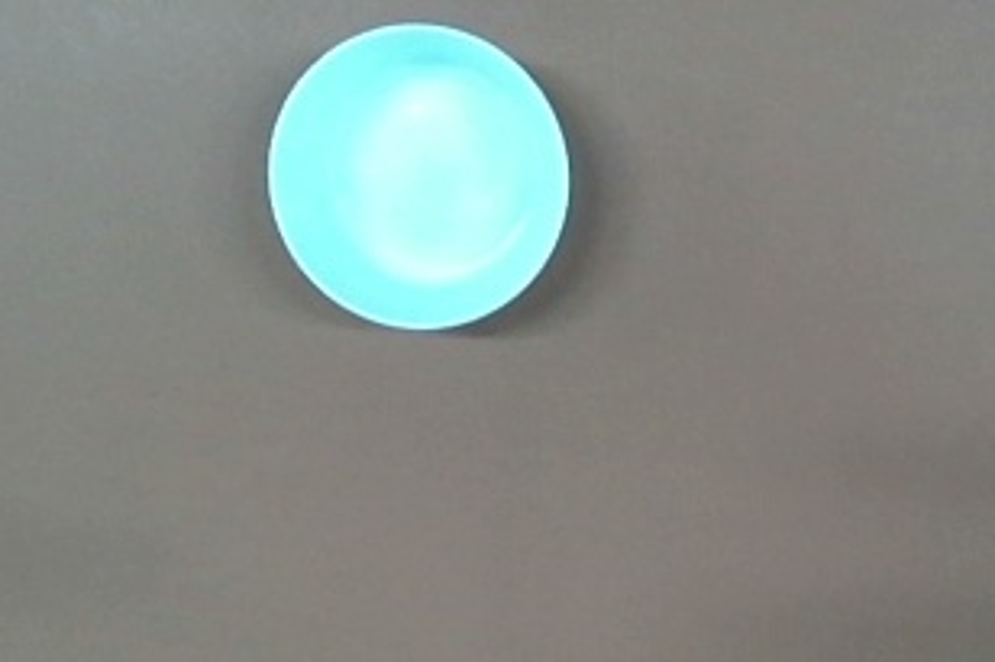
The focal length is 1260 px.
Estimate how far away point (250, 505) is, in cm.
57.2
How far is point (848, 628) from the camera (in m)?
0.58
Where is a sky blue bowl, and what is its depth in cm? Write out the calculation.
Pixel: (418, 146)
Edge pixels: (418, 24), (418, 327)
Apparent span = 327 − 24 = 303 px
Real span ≈ 12.2 cm
Depth = focal length × real span ÷ apparent span = 1260 × 12.2 ÷ 303 = 50.7 cm
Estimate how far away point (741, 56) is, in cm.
52.8
